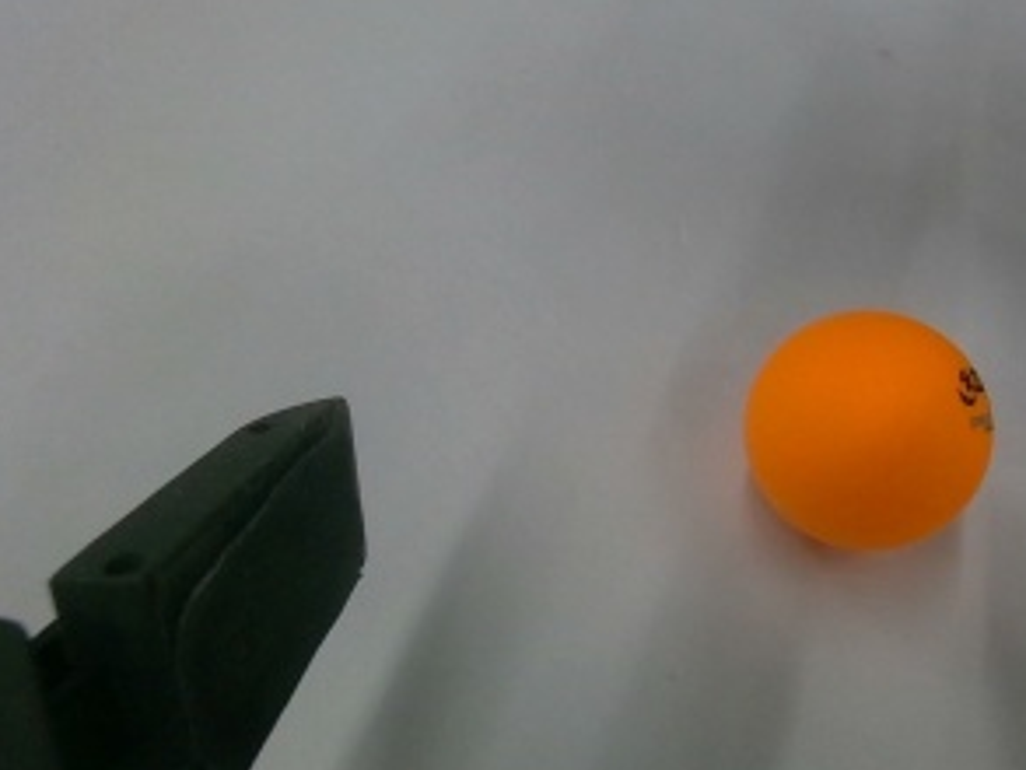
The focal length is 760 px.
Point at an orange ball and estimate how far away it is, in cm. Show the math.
Location: (866, 400)
Edge pixels: (747, 430), (992, 430)
Size in the image = 992 - 747 = 245 px
Real size ≈ 3.8 cm
Depth = focal length × real size / size in the image = 760 × 3.8 / 245 = 11.8 cm
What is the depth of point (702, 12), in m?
0.252
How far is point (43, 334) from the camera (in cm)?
14.8
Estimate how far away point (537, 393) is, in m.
0.153
